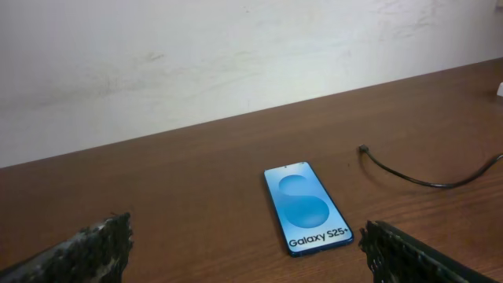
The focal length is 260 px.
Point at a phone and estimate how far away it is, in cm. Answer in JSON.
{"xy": [315, 227], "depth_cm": 30.1}
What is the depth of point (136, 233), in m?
0.343
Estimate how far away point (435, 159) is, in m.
0.385
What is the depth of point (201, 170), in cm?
45.3
